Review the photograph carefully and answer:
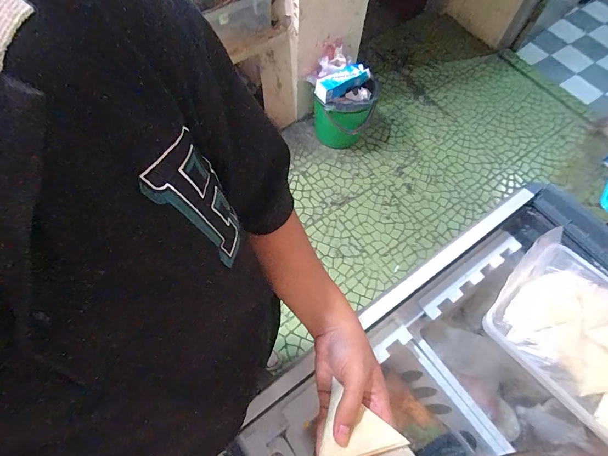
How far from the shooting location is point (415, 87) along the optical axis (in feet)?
6.139

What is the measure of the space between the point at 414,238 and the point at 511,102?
0.988m

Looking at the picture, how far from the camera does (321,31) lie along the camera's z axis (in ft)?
4.600

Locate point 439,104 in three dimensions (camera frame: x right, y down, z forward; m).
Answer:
(0.743, -0.679, 1.827)

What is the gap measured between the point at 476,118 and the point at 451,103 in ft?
0.513

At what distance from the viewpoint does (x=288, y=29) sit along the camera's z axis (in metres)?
1.346

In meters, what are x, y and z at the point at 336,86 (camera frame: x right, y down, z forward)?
(0.134, -0.590, 1.390)

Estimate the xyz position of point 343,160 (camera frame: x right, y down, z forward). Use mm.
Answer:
(197, -334, 1651)

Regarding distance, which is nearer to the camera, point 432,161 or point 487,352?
point 487,352

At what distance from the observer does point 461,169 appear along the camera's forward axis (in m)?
1.627

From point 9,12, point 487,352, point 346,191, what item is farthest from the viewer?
point 346,191

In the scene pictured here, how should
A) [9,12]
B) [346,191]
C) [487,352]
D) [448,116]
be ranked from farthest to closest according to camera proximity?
[448,116] → [346,191] → [487,352] → [9,12]

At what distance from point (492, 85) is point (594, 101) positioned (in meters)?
0.563

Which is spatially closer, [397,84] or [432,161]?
[432,161]

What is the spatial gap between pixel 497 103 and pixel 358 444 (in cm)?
196.9

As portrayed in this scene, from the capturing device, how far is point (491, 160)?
5.388ft

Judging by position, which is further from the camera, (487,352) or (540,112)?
(540,112)

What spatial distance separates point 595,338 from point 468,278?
0.636ft

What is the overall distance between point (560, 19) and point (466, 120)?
1080mm

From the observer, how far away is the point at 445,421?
0.660 m

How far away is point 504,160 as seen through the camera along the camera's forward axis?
5.351ft

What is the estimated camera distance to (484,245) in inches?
26.08

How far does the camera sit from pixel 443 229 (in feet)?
4.872
